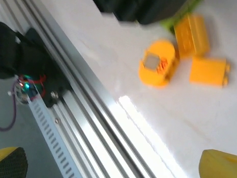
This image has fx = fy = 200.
Prompt: Compute the lateral displacement of the aluminium rail near (100, 131) from the center of the fingertips.
Response: 19mm to the left.

Prompt: Project the fingertip-to-aluminium rail near (100, 131) vector onto the approach axis: how long is it?
Response: About 200mm.

